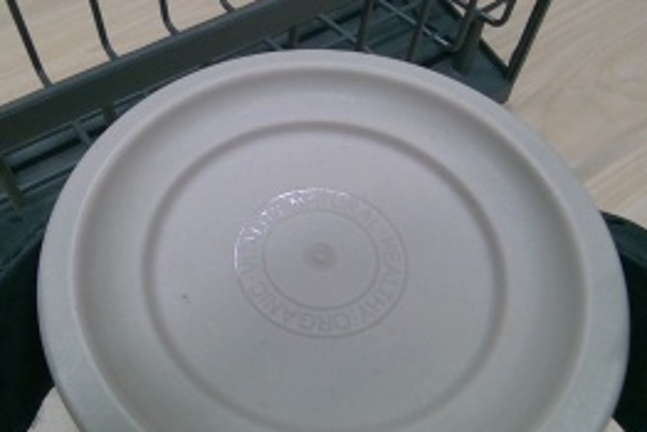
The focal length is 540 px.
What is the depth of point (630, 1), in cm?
30.6
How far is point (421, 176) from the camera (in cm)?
8.6
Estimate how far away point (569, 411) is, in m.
0.063
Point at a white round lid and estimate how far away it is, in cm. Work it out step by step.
Position in the image: (337, 322)
Endpoints: (40, 274), (621, 274)
Apparent size = 621 - 40 = 581 px
Real size ≈ 7.8 cm
Depth = focal length * real size / apparent size = 540 * 7.8 / 581 = 7.2 cm
